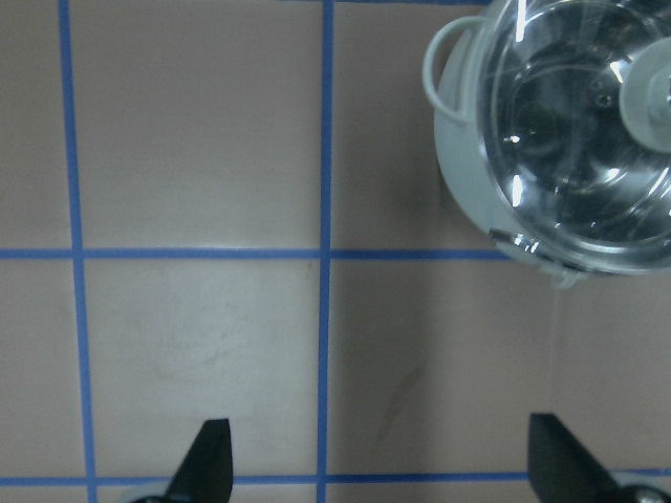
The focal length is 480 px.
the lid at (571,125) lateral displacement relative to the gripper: right 17.7 cm
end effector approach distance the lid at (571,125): 24.7 cm
